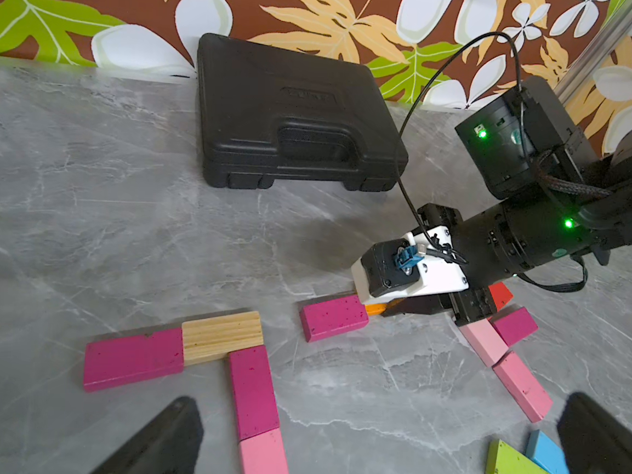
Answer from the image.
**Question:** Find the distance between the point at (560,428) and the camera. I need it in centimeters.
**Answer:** about 9.0 centimeters

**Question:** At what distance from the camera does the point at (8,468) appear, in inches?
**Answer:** about 10.5 inches

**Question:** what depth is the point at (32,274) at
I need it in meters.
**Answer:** about 0.328 meters

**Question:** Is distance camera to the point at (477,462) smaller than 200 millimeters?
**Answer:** nope

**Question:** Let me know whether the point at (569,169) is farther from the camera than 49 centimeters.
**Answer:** nope

